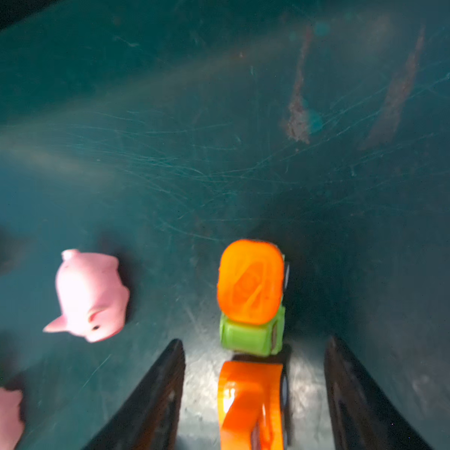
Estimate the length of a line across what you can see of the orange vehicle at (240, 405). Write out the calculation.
Real size ≈ 2.6 cm
Endpoints: (218, 406), (281, 405)
Size in the image = √((281 - 218)² + (406 - 405)²) = 63 px
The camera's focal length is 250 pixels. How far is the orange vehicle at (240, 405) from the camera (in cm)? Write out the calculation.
Depth = focal length × real size / size in the image = 250 × 2.6 / 63 = 10.3 cm
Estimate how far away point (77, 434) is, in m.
0.155
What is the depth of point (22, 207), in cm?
18.2
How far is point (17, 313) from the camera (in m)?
0.177
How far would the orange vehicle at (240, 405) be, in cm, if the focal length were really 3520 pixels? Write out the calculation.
Depth = focal length × real size / size in the image = 3520 × 2.6 / 63 = 145.3 cm
